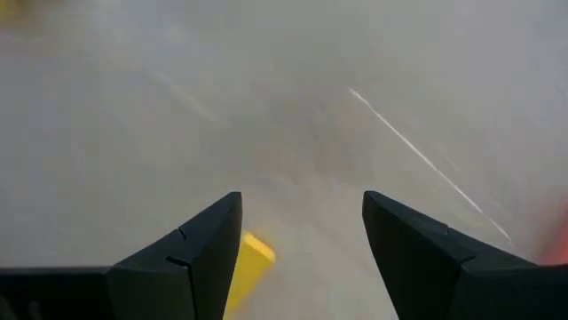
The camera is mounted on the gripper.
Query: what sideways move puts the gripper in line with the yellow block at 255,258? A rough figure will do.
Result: left: 29 mm
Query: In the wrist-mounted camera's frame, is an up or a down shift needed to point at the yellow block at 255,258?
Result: down
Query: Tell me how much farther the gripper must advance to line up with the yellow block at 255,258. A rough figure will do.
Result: approx. 62 mm
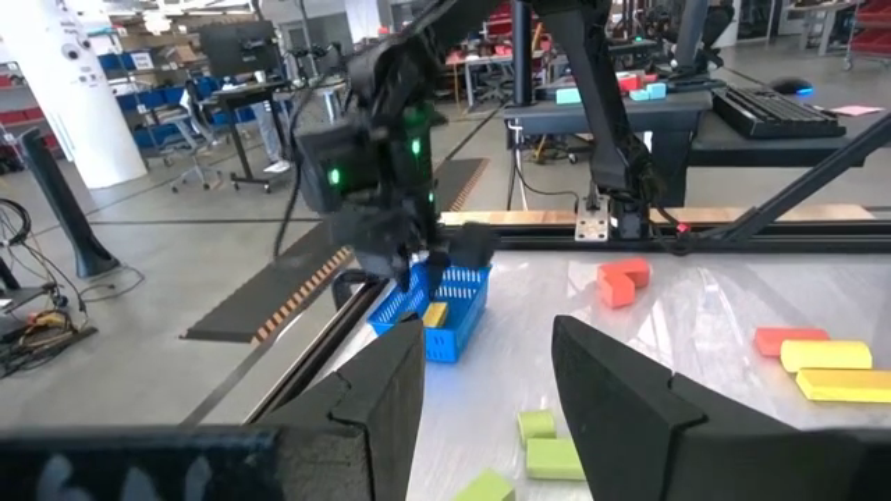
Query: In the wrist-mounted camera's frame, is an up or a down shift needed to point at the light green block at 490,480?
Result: down
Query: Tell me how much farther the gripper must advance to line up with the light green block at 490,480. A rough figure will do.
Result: approx. 181 mm
